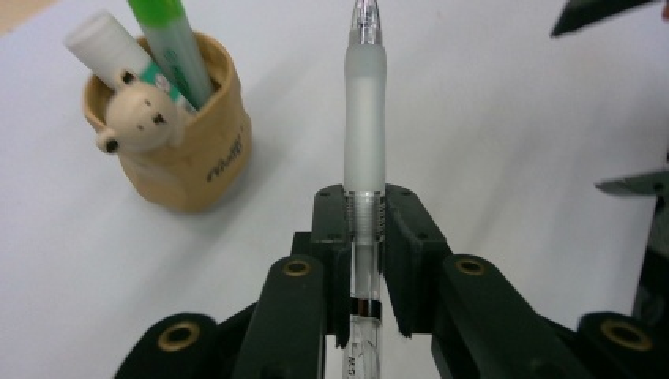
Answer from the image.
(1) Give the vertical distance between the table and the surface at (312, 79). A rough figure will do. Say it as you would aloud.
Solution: Zero centimetres.
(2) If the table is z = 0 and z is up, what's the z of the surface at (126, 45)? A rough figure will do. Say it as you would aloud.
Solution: Nine centimetres.
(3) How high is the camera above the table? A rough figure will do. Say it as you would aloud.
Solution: Twenty-two centimetres.
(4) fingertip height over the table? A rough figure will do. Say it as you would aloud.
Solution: Eleven centimetres.
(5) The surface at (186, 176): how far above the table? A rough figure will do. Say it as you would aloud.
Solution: Five centimetres.
